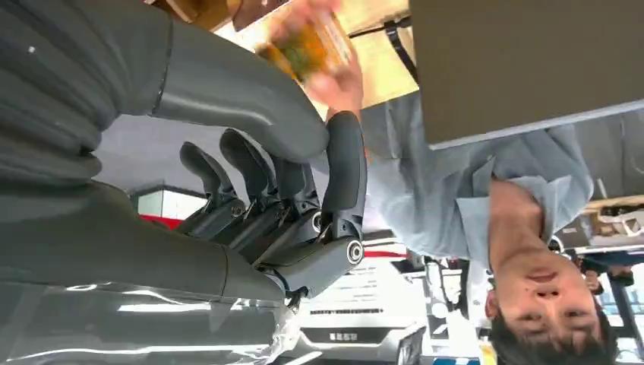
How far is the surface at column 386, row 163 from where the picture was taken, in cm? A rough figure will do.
79
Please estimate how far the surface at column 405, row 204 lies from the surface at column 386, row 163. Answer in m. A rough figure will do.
0.11
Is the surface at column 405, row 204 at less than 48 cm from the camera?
No
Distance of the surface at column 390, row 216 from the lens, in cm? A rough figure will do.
79
